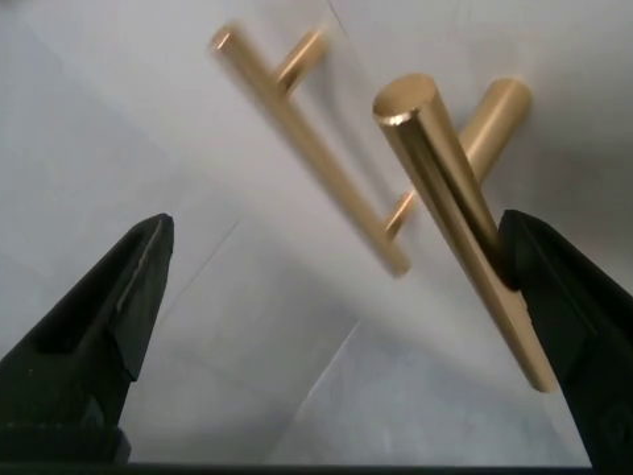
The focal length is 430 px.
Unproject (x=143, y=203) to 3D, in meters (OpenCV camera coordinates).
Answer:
(-0.226, -0.044, 0.558)

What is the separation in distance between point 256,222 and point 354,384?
0.37 metres

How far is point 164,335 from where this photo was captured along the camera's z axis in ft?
2.10

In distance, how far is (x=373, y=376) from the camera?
0.80m

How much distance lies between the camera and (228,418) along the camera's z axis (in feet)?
2.52

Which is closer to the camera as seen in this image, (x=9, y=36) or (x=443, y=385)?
(x=9, y=36)

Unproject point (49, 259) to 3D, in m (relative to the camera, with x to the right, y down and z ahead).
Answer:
(-0.324, 0.026, 0.513)

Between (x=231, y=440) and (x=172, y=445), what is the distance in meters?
0.11

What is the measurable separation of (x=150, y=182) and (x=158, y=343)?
250 mm

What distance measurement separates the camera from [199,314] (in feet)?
2.17

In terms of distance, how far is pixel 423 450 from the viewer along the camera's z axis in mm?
687

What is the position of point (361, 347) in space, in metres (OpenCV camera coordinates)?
(0.088, 0.214, 0.843)

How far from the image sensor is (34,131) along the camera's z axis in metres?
0.47

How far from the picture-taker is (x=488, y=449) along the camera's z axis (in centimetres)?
63.5

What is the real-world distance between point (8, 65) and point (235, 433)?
667mm

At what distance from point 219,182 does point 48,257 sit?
23.4 centimetres

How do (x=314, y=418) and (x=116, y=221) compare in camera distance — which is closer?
(x=116, y=221)

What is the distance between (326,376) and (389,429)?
0.17 metres

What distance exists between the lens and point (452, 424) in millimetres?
680

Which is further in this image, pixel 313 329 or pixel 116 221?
pixel 313 329

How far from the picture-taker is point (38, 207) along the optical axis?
49.0 cm
